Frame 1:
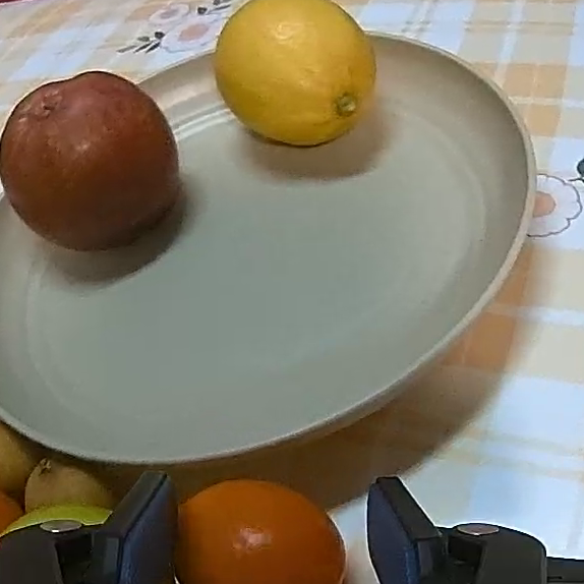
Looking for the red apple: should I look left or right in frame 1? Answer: left
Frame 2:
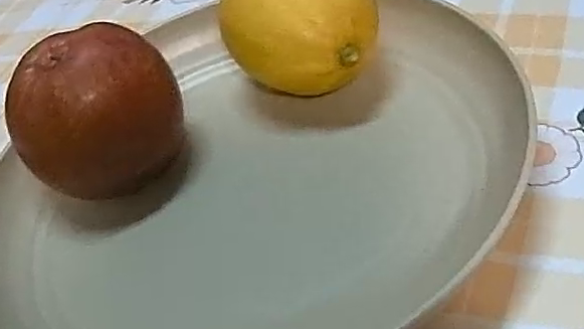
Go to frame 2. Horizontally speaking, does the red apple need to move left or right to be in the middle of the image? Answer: right
